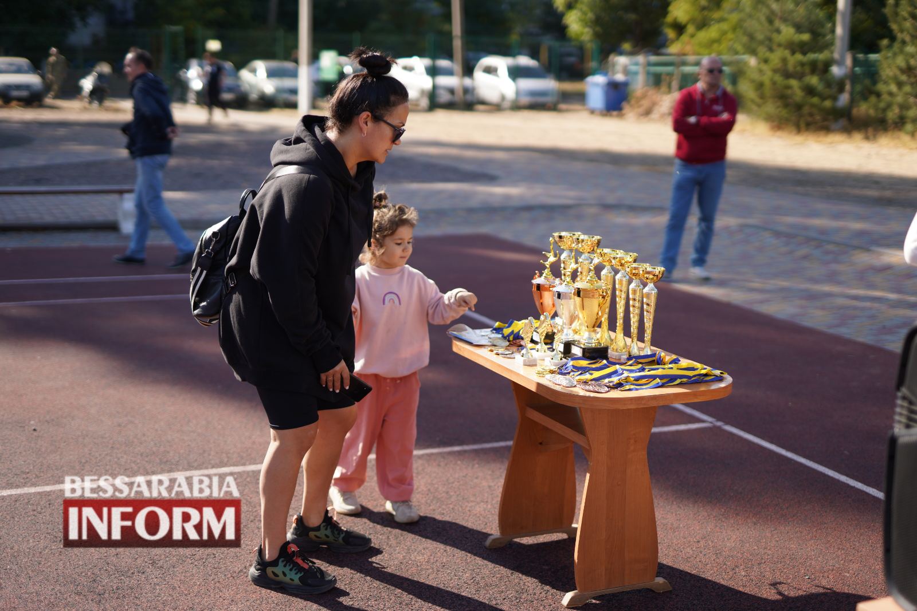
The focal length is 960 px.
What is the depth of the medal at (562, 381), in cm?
363.3
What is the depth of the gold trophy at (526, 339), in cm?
409.0
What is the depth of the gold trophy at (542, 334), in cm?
416.4
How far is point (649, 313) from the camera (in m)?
4.012
